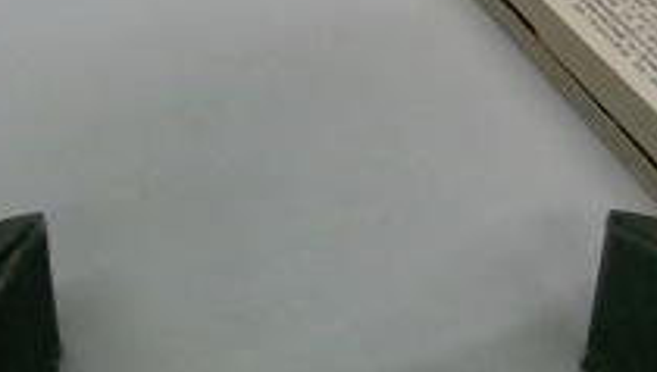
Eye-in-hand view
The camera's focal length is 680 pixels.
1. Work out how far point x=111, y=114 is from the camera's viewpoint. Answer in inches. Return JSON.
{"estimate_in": 4.7}
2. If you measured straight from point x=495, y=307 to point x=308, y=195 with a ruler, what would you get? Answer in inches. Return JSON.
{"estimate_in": 1.4}
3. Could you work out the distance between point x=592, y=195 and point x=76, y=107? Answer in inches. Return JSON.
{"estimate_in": 3.6}
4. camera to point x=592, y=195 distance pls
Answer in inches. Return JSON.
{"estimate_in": 4.7}
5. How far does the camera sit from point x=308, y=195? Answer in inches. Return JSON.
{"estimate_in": 4.5}
